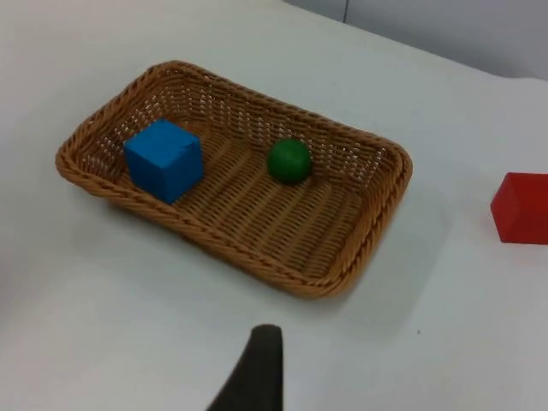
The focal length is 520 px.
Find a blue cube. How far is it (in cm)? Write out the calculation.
Location: (163, 159)
Edges: (142, 130), (189, 189)
Size in the image = sqrt((189 - 142)^2 + (189 - 130)^2) = 75 px
Physical size: about 7.0 cm
Depth = focal length * physical size / size in the image = 520 * 7.0 / 75 = 48.5 cm
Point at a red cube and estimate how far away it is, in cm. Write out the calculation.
Location: (522, 209)
Edges: (519, 172), (519, 243)
Size in the image = 243 - 172 = 71 px
Physical size: about 6.8 cm
Depth = focal length * physical size / size in the image = 520 * 6.8 / 71 = 49.8 cm
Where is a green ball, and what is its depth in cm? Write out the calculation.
Location: (289, 159)
Edges: (289, 138), (289, 185)
Size in the image = 185 - 138 = 47 px
Physical size: about 4.7 cm
Depth = focal length * physical size / size in the image = 520 * 4.7 / 47 = 52.0 cm
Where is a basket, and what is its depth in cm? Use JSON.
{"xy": [360, 258], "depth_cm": 40.4}
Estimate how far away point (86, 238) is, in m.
0.483
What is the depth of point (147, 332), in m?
0.422
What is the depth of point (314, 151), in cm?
52.8
